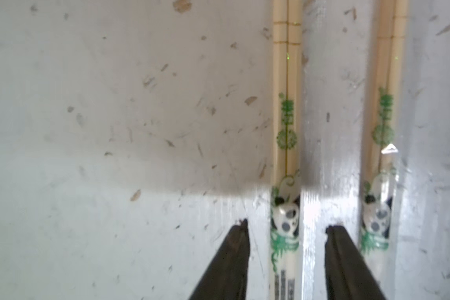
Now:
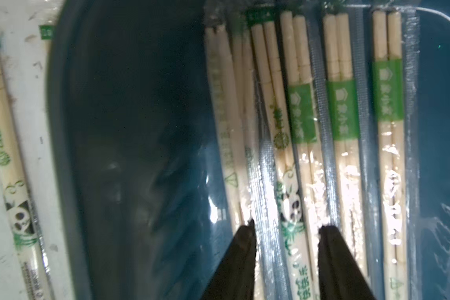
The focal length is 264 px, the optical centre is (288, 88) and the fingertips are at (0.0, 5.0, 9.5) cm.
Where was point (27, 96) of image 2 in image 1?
[324, 56]
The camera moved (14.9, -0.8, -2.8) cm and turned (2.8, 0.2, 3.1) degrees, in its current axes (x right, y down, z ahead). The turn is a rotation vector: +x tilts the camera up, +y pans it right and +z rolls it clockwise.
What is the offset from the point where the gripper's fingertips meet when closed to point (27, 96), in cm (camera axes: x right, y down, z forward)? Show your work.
Match in image 1: (324, 56)
Lens distortion: small
Corrected for the turn = (324, 56) rotated by (-2.8, -0.2, -3.1) degrees = (321, 67)
Disparity in x = 321 - 27 = 294 px
Pixels from centre = 321 - 288 = 33 px
Depth = (focal length * move right - pixels from centre * move ahead) / disparity = (264 * 14.9 - 33 * (-2.8)) / 294 = (3933.6 - (-92.4)) / 294 = 4026 / 294 = 13.7 cm
Right of the camera = (x - centre x) * depth / focal length = (27 - 288) * 13.7 / 264 = -13.5 cm
Down from the camera = (y - centre y) * depth / focal length = (96 - 88) * 13.7 / 264 = 0.4 cm
Offset = (right, down, depth) - fingertips = (-13.5, 0.4, 13.7) - (0.0, 5.0, 9.5) = (-13.5, -4.6, 4.2) cm
Would the fingertips close on that exact spot? no
